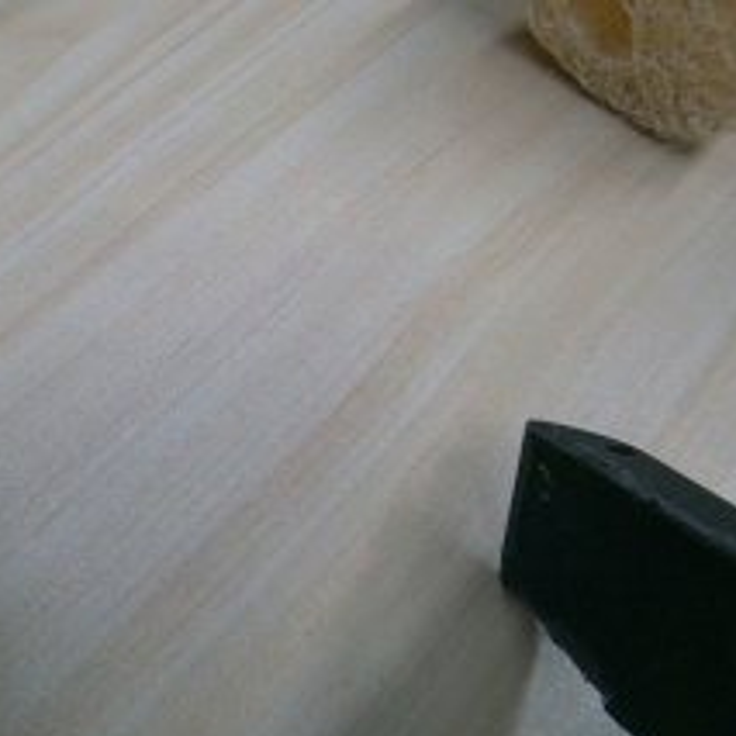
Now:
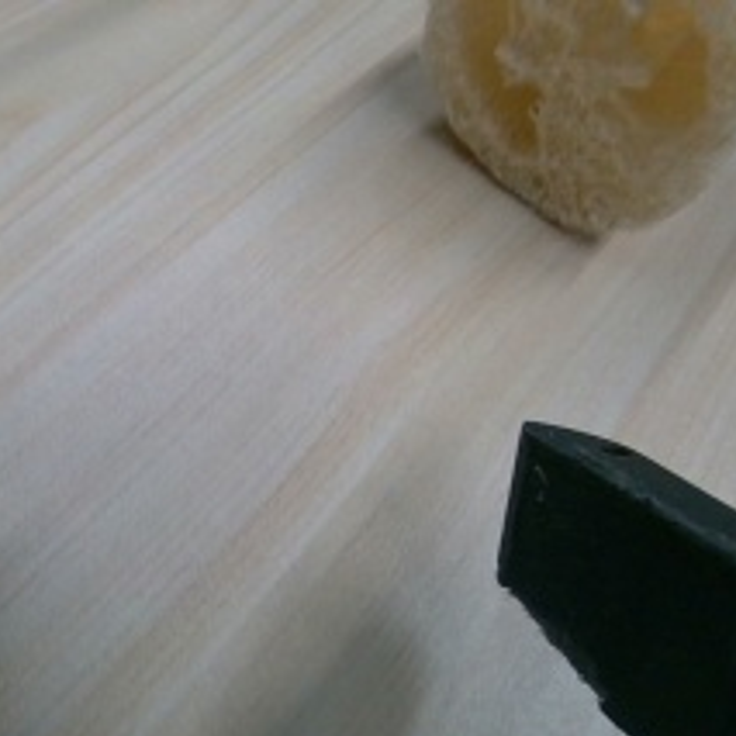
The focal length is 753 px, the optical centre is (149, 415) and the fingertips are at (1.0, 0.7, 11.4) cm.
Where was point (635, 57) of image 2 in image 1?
out of view
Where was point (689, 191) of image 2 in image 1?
out of view
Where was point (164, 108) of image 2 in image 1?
[218, 22]
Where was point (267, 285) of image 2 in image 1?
[328, 199]
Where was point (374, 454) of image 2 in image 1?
[443, 374]
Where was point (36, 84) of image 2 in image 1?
[84, 1]
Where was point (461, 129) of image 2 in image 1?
[543, 33]
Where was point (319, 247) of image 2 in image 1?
[384, 160]
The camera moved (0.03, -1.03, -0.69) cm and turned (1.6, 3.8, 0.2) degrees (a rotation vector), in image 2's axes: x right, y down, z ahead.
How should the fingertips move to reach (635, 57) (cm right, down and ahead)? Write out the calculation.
Same point in image 1: out of view, so can't triangulate
Depth by eye ≈ 12.3 cm
Right of the camera = (x - centre x) · depth / focal length = (635 - 149) · 12.3 / 753 = 7.9 cm
Down from the camera = (y - centre y) · depth / focal length = (57 - 415) · 12.3 / 753 = -5.8 cm
From the fingertips = (right, down, depth) - fingertips = (7.9, -5.8, 12.3) - (1.0, 0.7, 11.4) = (6.9, -6.5, 0.9) cm
Between the fingers? no
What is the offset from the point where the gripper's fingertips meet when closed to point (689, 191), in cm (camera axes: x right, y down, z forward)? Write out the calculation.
Same point in image 1: out of view, so can't triangulate
Depth by eye ≈ 13.2 cm
Right of the camera ≈ 9.6 cm
Down from the camera ≈ -4.0 cm
From the fingertips = (right, down, depth) - fingertips = (9.6, -4.0, 13.2) - (1.0, 0.7, 11.4) = (8.6, -4.7, 1.8) cm
Between the fingers? no
